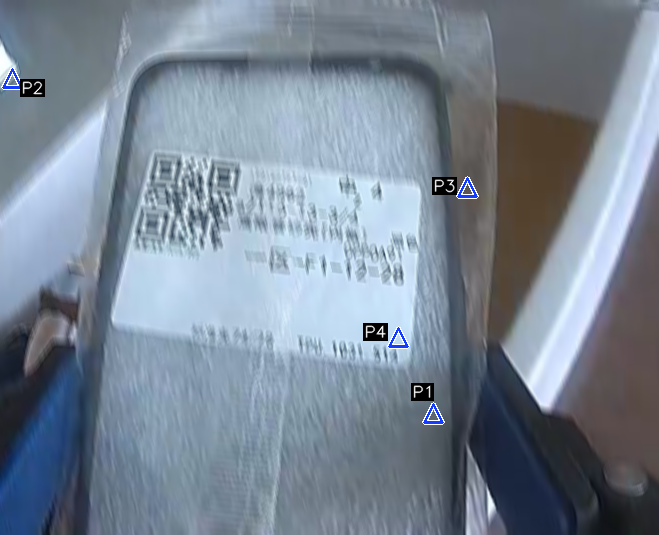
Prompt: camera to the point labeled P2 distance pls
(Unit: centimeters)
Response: ~203.0 cm

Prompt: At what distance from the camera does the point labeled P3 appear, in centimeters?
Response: ~11.6 cm

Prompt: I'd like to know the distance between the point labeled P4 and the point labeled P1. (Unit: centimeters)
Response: ~1.5 cm

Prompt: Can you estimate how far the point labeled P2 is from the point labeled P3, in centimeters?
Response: ~237.6 cm

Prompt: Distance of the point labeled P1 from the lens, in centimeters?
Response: ~10.6 cm

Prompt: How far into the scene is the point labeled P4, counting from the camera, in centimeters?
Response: ~10.9 cm

